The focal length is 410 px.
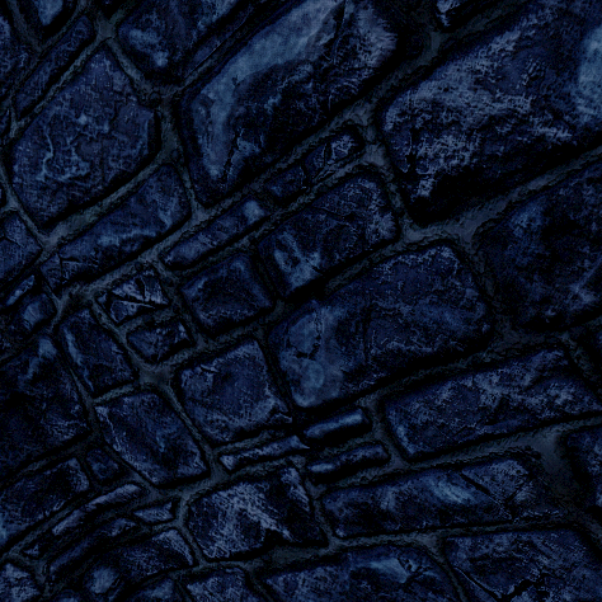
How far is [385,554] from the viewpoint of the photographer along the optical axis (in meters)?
2.34

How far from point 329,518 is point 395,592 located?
61 centimetres

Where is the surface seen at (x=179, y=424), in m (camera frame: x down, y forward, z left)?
(0.85, 2.68, 0.83)

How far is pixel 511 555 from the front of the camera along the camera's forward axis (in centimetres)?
208

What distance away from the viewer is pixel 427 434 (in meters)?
2.11

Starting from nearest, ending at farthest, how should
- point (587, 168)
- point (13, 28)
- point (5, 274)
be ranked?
point (587, 168) → point (13, 28) → point (5, 274)

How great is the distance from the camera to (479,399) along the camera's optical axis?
6.52 feet

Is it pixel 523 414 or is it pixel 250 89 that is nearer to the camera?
pixel 523 414

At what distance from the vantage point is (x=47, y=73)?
8.07 ft

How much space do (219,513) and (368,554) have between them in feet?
3.49

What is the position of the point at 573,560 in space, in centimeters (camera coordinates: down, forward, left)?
(132, 198, -138)

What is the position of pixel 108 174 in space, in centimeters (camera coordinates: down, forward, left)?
(-74, 246, 114)

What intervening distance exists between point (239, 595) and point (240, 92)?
3.31m

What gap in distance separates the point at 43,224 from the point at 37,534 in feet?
7.43

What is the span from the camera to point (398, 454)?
7.17ft

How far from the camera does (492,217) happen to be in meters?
1.83

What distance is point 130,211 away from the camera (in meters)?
2.46

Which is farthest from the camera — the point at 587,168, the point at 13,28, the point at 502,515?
the point at 13,28

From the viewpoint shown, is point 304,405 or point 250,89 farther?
point 304,405

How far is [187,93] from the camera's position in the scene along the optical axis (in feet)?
7.19

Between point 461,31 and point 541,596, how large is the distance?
2.74 meters

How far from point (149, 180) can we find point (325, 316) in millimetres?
1276

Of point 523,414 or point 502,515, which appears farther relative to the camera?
point 502,515
